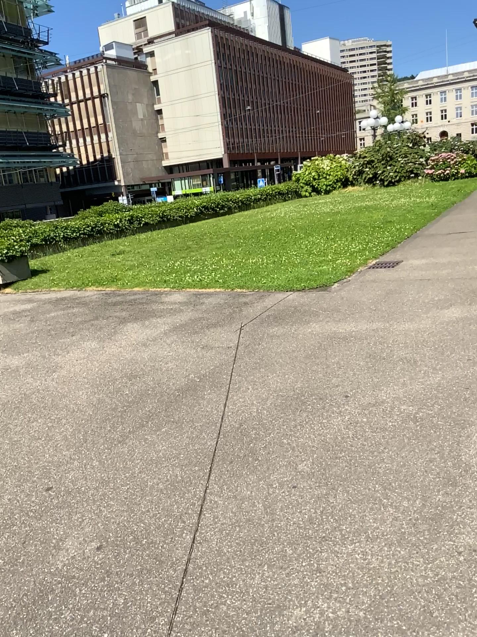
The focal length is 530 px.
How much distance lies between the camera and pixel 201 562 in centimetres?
205

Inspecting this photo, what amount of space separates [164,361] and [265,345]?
2.86 ft

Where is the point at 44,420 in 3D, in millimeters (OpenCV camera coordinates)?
(-1288, 728, 3527)

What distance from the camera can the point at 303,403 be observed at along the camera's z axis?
3.30 metres

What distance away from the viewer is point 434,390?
10.5ft

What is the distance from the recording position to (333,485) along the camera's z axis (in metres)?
2.42

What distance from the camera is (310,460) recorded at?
265 centimetres

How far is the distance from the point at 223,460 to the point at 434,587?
1226mm

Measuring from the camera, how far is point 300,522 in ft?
7.21

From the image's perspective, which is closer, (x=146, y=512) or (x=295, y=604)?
(x=295, y=604)

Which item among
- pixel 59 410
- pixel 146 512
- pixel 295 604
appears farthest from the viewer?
pixel 59 410

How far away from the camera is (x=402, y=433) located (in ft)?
9.12

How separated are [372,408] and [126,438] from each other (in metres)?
1.47

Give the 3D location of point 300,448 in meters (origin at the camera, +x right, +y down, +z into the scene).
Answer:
(0.33, 0.72, 2.78)

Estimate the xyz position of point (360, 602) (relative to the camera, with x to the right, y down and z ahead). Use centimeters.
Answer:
(41, 97, 176)

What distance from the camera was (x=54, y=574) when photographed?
2.11 m

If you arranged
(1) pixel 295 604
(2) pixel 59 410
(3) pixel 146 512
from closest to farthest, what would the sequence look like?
(1) pixel 295 604 < (3) pixel 146 512 < (2) pixel 59 410

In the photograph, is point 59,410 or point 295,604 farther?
point 59,410

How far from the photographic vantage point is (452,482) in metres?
2.31

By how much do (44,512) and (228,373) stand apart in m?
1.75

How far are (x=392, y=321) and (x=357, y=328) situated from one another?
1.14ft

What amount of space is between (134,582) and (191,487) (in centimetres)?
60
